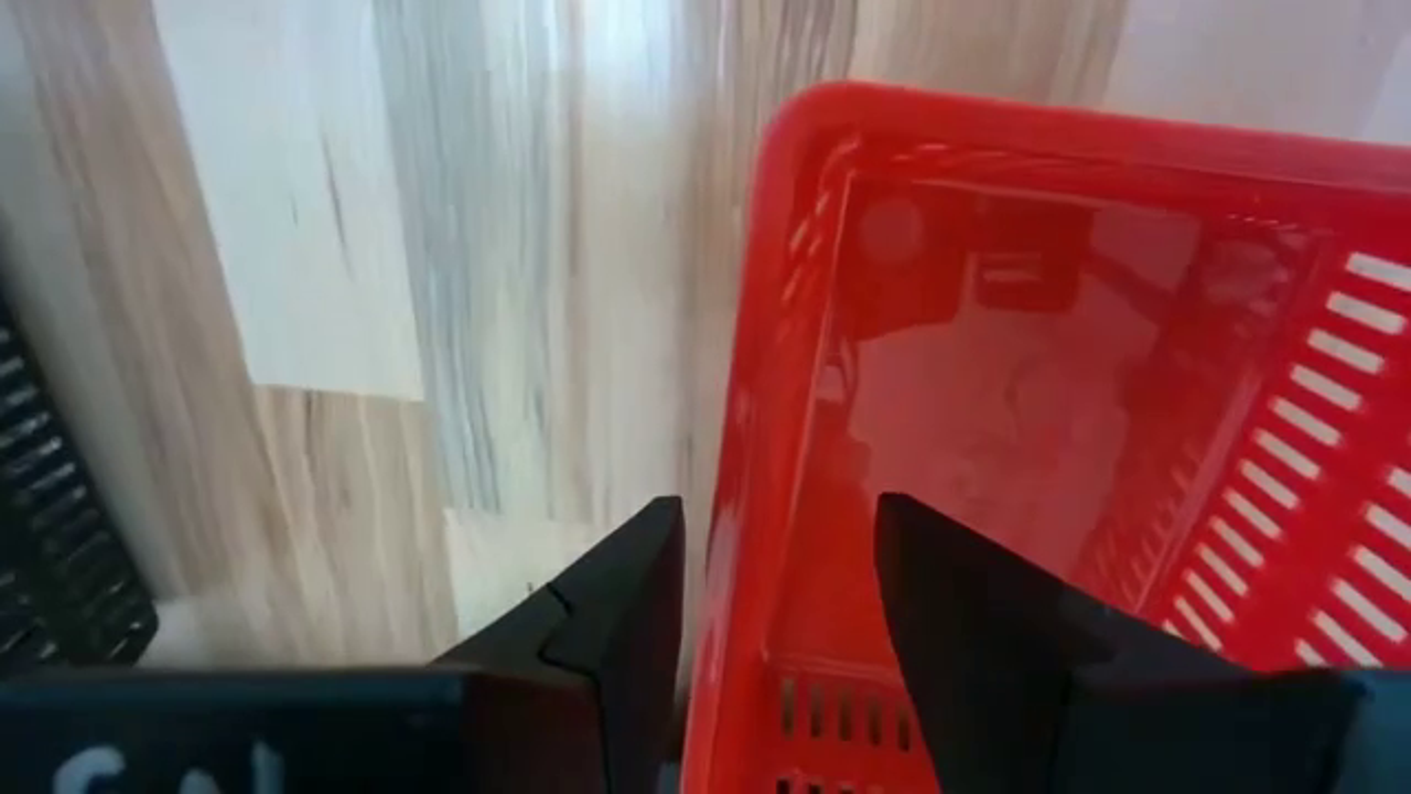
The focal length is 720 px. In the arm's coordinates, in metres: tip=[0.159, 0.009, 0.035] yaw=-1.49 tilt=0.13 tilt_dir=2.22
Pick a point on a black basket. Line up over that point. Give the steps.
Black basket: at (76, 598)
Spot straight below the gripper: (785, 404)
Gap right in the picture ≈ -0.177 m
Gap up in the picture ≈ -0.055 m
Picture right, in the arm's axes = (cos(yaw), sin(yaw)) = (cos(-1.49), sin(-1.49)) = (0.081, -0.997)
Picture up, in the arm's axes = (-sin(yaw), cos(yaw)) = (0.997, 0.081)
Move = gap right · picture right + gap up · picture up = -0.177 · (0.081, -0.997) + (-0.055) · (0.997, 0.081) = (-0.069, 0.172) m
New position = tip + move = (0.159, 0.009) + (-0.069, 0.172) = (0.090, 0.181) m
Length of the move = √((-0.069)² + 0.172²) = 0.185 m
Lined up already (within 0.02 m)? 0.185 ≥ 0.02, so no
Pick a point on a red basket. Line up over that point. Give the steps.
Red basket: at (1074, 340)
Spot straight below the gripper: (785, 404)
Gap right in the picture ≈ 0.058 m
Gap up in the picture ≈ 0.014 m
Picture right, in the arm's axes = (cos(yaw), sin(yaw)) = (cos(-1.49), sin(-1.49)) = (0.081, -0.997)
Picture up, in the arm's axes = (-sin(yaw), cos(yaw)) = (0.997, 0.081)
Move = gap right · picture right + gap up · picture up = 0.058 · (0.081, -0.997) + 0.014 · (0.997, 0.081) = (0.019, -0.057) m
New position = tip + move = (0.159, 0.009) + (0.019, -0.057) = (0.178, -0.048) m
Length of the move = √(0.019² + (-0.057)²) = 0.060 m
Lined up already (within 0.02 m)? 0.060 ≥ 0.02, so no
